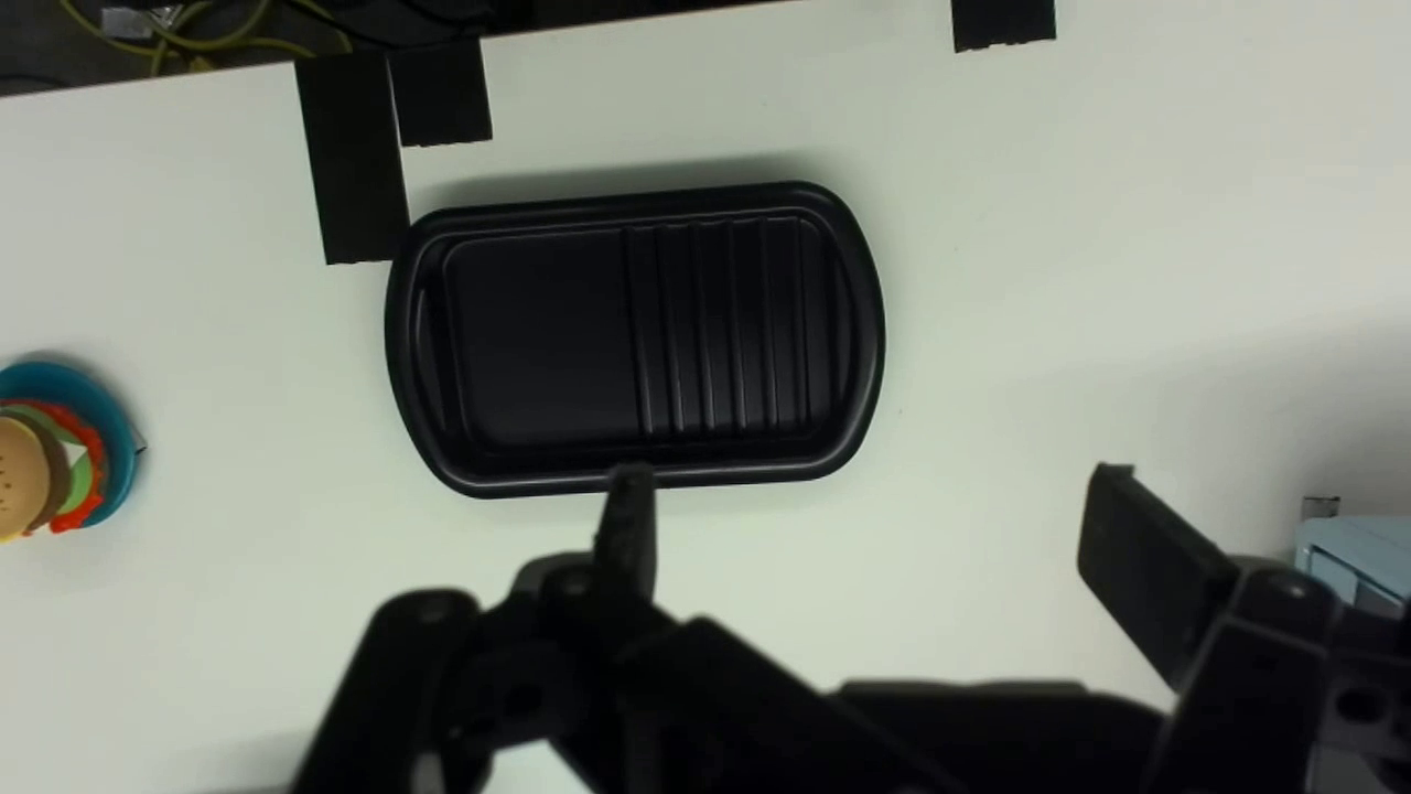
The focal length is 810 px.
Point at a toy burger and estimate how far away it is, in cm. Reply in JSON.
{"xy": [66, 433], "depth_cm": 44.3}
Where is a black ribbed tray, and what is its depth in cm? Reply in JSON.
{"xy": [624, 326], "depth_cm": 44.0}
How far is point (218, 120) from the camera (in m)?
0.432
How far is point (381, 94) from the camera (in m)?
0.425
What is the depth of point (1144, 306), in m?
0.429
